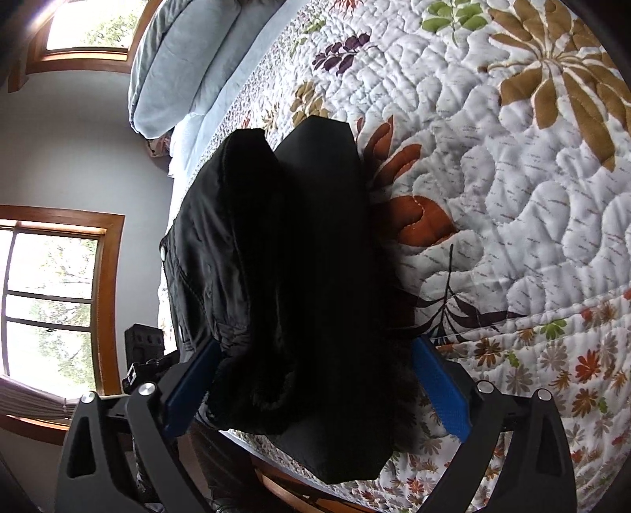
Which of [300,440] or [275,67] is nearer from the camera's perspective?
[300,440]

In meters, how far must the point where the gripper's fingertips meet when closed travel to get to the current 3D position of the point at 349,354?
0.03

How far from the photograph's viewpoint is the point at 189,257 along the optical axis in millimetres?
144

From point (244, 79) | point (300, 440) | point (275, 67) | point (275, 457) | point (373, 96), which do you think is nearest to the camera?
point (300, 440)

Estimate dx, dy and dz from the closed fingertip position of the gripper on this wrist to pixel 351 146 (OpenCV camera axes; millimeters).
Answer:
(21, -111, 4)

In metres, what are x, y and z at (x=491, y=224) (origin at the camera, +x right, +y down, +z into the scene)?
(0.077, -0.019, 0.084)

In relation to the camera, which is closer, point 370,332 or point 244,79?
point 370,332

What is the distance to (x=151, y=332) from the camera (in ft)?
1.17

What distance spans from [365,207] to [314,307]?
0.06 meters

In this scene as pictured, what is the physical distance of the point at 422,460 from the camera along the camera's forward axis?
3.79 inches

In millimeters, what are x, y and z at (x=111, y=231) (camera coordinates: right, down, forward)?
(-1519, -274, 1317)

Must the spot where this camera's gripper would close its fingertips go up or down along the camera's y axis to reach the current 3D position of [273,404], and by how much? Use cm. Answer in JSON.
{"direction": "down", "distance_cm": 2.4}

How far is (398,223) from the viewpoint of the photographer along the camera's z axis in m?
0.13

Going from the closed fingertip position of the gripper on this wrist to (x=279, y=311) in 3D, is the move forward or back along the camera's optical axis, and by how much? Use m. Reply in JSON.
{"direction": "back", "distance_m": 0.026}

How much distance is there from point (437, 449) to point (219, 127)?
811 mm

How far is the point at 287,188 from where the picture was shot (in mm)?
122

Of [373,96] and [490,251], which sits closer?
[490,251]

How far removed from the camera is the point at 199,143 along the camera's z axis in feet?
2.65

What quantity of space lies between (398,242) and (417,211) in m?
0.02

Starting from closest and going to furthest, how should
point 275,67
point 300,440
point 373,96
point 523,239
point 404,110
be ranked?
point 523,239, point 300,440, point 404,110, point 373,96, point 275,67

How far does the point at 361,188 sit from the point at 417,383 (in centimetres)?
11.0

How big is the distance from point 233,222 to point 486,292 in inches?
4.59

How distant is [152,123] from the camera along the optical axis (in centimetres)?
68.6

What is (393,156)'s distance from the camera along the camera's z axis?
0.13 metres

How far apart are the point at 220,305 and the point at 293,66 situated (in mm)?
344

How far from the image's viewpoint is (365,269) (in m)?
0.11

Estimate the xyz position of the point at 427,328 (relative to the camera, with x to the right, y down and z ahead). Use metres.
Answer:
(0.056, 0.030, 0.110)
